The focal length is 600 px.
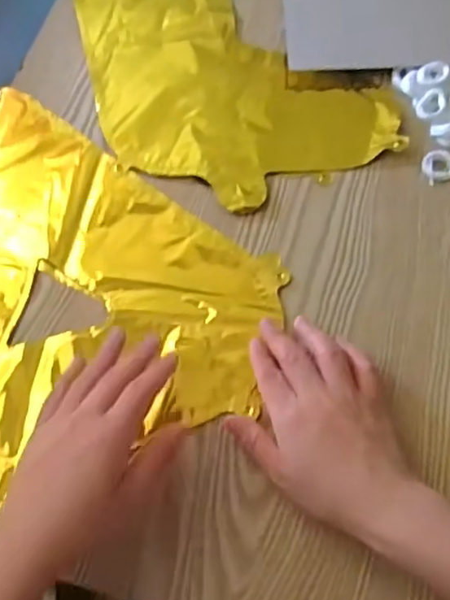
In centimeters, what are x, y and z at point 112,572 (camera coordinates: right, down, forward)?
(-7.0, 16.8, 37.5)

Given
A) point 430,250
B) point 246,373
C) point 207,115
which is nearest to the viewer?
point 246,373

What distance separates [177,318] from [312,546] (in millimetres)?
179

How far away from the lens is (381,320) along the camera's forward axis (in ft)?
1.46

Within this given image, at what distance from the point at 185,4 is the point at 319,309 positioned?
0.35m

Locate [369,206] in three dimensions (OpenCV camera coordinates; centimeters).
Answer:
(11.8, -7.6, 49.0)

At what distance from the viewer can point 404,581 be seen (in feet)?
1.22

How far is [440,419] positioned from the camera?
1.355 ft

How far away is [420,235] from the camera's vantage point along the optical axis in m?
0.47

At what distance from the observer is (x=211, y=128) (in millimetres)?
523

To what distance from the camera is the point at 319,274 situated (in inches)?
18.15

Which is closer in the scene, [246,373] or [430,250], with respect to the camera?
[246,373]

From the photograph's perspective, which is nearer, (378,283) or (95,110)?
(378,283)

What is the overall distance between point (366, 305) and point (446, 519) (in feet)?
0.54

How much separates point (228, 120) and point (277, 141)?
0.160ft

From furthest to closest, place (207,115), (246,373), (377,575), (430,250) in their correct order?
(207,115) → (430,250) → (246,373) → (377,575)

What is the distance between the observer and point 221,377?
42.7 centimetres

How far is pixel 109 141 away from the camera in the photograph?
521 mm

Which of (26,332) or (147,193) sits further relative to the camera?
(147,193)

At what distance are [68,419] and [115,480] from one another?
0.04 m

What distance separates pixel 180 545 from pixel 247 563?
1.70 inches

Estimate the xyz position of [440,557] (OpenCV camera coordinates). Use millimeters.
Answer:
(114, 136, 325)

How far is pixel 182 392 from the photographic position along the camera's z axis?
0.42 metres
